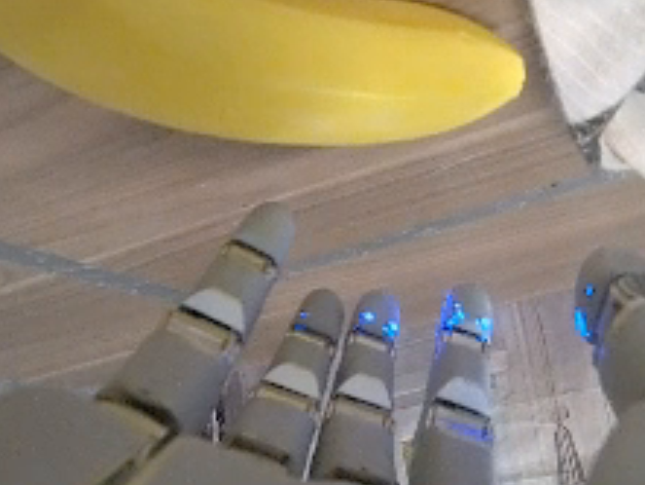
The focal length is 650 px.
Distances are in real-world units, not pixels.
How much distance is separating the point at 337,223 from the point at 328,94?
0.17 m

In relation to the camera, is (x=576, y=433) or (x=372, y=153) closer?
(x=372, y=153)

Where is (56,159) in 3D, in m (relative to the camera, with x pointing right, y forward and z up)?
(-0.085, 0.234, 0.023)

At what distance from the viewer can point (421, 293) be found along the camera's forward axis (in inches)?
18.89

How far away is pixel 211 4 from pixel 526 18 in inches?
3.67

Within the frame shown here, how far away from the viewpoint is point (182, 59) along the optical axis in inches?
5.94

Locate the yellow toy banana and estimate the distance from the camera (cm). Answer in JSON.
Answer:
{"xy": [144, 18], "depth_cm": 14.6}

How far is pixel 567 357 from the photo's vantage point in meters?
0.55

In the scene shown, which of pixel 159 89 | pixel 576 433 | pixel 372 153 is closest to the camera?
pixel 159 89

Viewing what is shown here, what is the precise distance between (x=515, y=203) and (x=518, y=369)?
279 mm

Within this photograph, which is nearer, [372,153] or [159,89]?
[159,89]

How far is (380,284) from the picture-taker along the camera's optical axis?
0.45m

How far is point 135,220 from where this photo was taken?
0.29 meters

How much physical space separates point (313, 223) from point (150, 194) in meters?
0.08

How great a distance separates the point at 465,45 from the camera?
174 mm

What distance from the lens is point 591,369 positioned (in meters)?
0.54

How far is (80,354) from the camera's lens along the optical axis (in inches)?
19.84

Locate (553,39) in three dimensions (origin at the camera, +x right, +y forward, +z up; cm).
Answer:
(6.8, 18.8, 5.3)
